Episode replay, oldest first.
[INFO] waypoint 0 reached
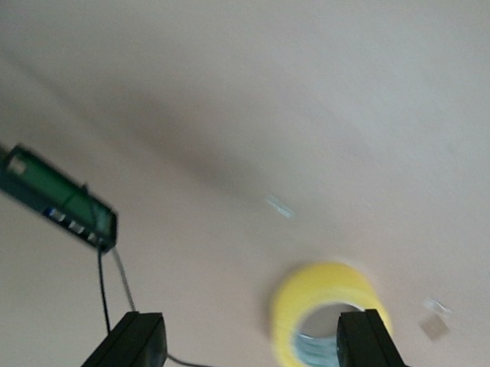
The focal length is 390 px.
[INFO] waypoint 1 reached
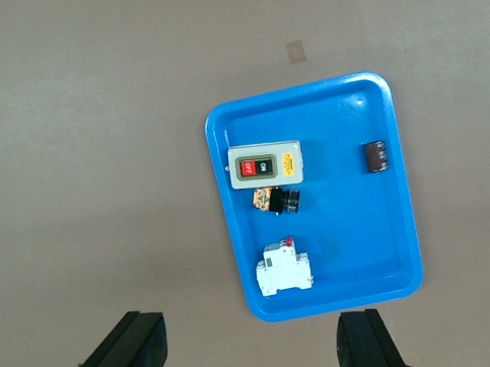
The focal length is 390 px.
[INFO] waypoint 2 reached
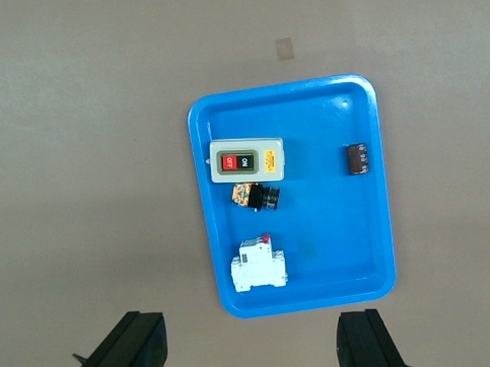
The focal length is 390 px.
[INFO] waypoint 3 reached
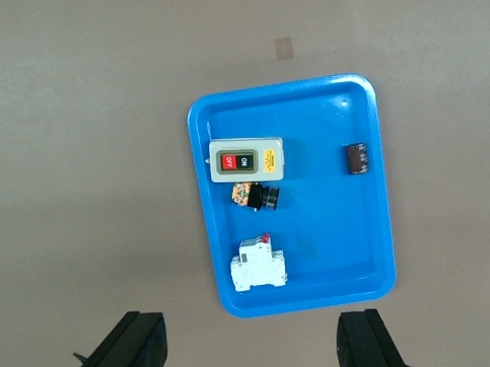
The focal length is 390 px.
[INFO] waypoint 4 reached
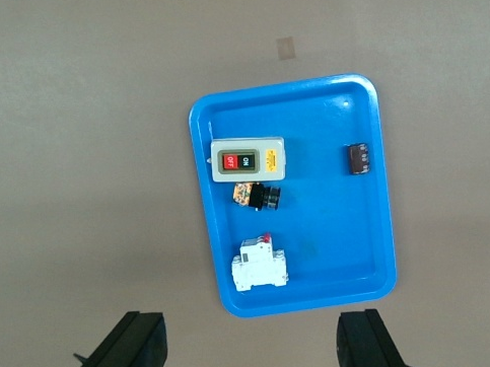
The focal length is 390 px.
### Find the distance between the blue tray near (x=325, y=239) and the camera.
Maybe 59.7 cm.

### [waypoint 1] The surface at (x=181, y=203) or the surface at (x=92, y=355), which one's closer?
The surface at (x=92, y=355) is in front.

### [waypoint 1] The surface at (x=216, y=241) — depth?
I'd say 61.7 cm.

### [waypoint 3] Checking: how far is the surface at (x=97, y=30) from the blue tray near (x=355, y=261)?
Just about 51.1 cm.

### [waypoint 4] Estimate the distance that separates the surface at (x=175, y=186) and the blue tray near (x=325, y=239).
I'd say 24.2 cm.

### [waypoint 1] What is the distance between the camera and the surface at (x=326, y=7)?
Close to 54.5 cm.

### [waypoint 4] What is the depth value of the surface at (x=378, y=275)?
About 58.3 cm.

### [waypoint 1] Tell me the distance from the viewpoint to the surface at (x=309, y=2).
Maybe 54.7 cm.

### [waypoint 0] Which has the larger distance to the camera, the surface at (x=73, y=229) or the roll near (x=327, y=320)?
The roll near (x=327, y=320) is deeper.

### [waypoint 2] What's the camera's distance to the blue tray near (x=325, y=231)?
Roughly 59.5 cm from the viewpoint.

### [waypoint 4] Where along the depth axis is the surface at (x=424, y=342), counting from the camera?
About 61.1 cm.

